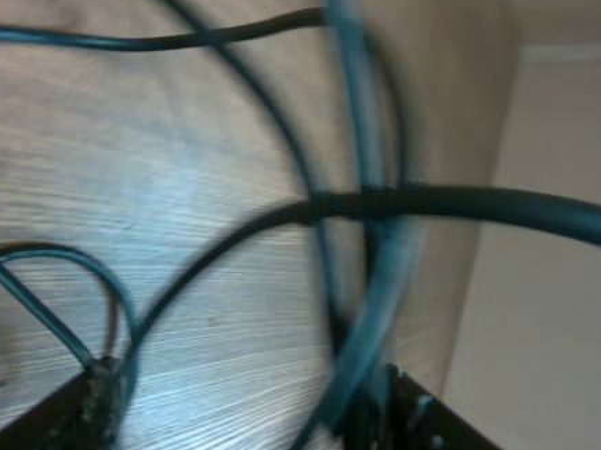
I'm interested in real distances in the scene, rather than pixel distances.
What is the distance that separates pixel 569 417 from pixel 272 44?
0.767m

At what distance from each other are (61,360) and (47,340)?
1.4cm

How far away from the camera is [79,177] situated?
189 mm

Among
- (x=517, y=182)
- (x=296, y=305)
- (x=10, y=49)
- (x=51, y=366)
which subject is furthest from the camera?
(x=517, y=182)

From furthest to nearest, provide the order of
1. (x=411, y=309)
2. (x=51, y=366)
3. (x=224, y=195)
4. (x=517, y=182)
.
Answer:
(x=517, y=182)
(x=411, y=309)
(x=224, y=195)
(x=51, y=366)

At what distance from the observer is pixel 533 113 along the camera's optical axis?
814 millimetres

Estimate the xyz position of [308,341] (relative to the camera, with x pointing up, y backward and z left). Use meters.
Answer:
(-0.101, -0.393, -0.006)

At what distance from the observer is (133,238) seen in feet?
0.721

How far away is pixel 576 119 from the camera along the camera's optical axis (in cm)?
77.9

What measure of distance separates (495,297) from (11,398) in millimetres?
786

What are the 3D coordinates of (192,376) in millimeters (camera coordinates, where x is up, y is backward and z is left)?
(-95, -277, 68)

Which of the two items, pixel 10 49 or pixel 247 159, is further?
pixel 247 159

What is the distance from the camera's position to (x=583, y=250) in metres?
0.757

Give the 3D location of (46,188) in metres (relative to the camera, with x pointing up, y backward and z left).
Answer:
(0.015, -0.178, 0.107)

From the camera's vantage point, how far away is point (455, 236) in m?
0.703

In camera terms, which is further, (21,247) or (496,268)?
(496,268)

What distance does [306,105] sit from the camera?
0.322 meters

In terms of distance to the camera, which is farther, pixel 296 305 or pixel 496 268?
pixel 496 268

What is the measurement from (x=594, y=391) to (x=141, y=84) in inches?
32.04

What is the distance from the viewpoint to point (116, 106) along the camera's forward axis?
0.199m

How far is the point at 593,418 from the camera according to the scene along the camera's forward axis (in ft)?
2.411

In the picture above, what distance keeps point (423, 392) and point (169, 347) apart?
0.206 meters

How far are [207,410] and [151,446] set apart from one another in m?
0.047
